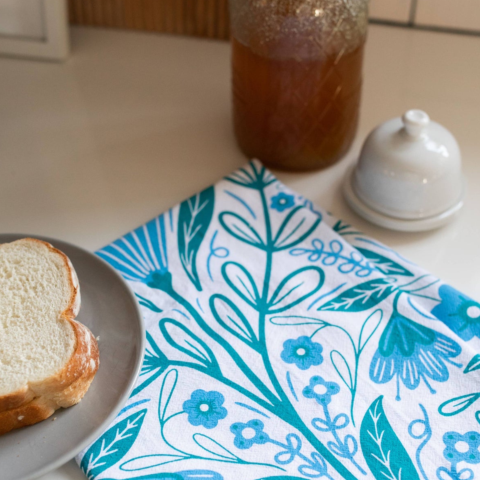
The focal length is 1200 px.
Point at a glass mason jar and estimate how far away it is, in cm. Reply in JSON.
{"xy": [297, 33], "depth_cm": 97.1}
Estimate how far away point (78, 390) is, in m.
0.86
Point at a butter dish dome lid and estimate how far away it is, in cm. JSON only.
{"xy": [407, 175], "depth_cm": 98.3}
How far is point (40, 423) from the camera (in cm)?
85.7
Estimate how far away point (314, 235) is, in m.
0.99
